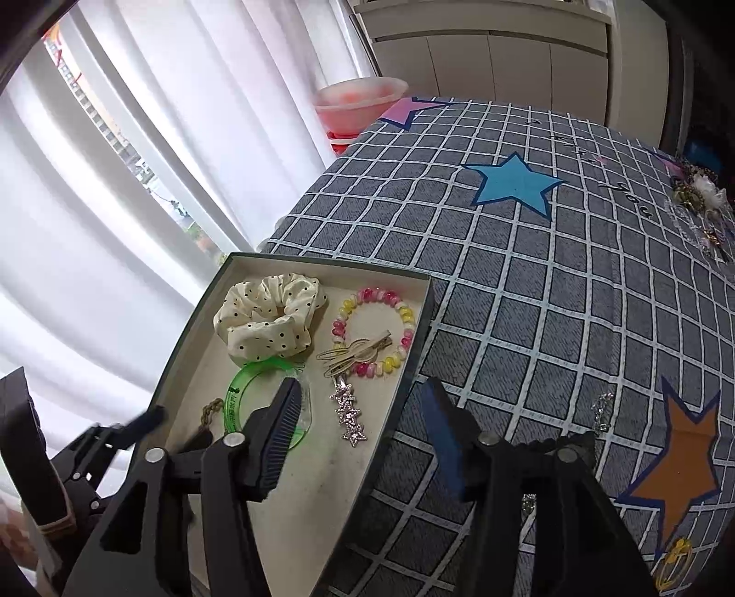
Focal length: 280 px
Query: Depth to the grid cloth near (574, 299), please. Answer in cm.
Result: 17.8 cm
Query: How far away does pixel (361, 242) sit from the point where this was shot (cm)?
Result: 27.1 cm
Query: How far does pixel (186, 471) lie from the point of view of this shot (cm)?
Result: 6.2 cm
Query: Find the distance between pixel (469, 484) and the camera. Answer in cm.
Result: 6.0 cm
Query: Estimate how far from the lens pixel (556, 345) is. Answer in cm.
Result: 16.8 cm
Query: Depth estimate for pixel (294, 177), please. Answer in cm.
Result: 86.0 cm
